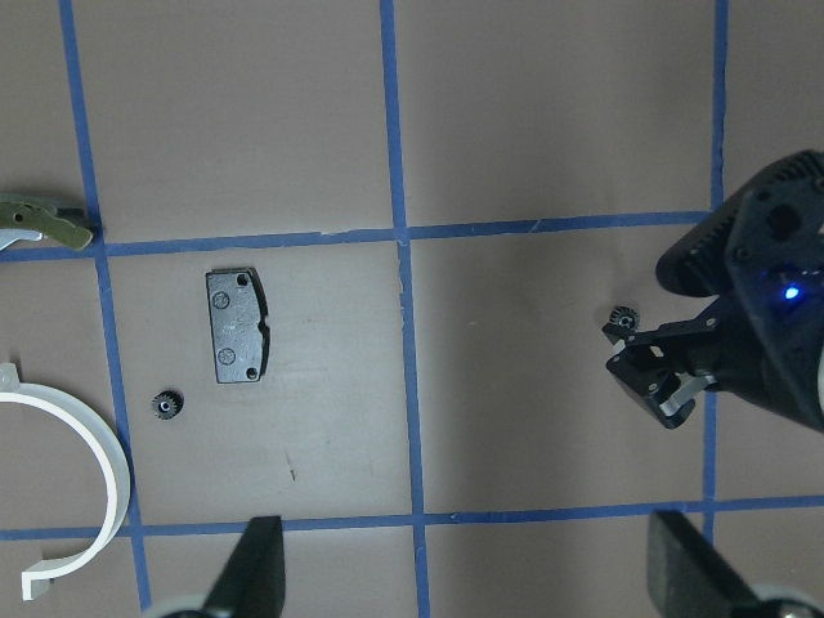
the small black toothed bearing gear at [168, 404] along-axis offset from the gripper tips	31.3 cm
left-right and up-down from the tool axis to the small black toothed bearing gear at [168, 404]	Left by 21.3 cm; down by 5.3 cm
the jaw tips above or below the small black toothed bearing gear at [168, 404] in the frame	Below
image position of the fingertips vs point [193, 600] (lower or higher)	Higher
